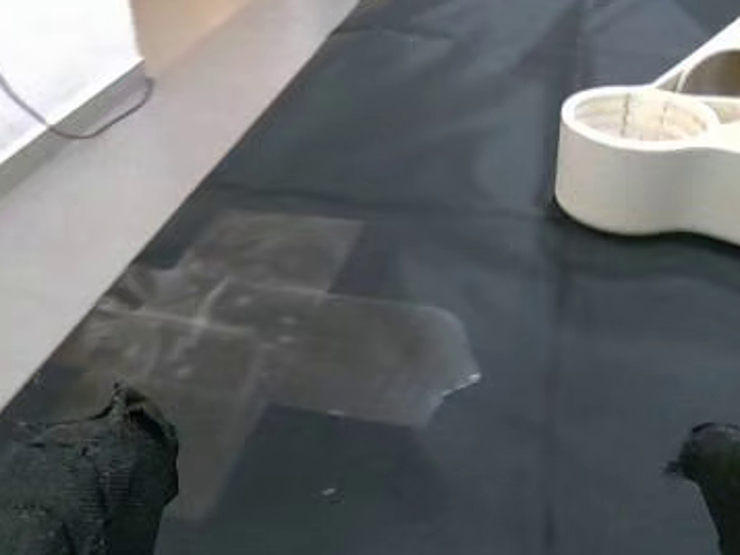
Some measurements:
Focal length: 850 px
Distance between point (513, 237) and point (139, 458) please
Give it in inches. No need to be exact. 9 inches
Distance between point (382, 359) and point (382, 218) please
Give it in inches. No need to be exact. 3 inches
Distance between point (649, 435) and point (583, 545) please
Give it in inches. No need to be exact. 2 inches
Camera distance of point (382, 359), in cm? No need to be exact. 25 centimeters
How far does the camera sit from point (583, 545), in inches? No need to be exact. 8 inches
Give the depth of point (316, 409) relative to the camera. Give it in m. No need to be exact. 0.23 meters
